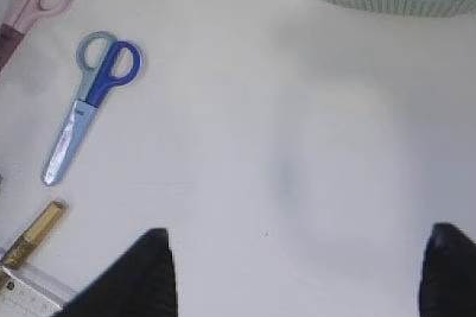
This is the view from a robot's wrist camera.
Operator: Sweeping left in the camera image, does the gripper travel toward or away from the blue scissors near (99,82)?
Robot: toward
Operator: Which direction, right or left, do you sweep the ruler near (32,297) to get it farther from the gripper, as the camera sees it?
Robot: left
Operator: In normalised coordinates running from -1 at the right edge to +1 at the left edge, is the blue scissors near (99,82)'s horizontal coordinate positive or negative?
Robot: positive
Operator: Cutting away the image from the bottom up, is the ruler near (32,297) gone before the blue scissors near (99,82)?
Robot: yes
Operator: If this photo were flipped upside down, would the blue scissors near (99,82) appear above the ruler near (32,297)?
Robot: no
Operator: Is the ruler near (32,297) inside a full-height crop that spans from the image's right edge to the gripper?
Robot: no
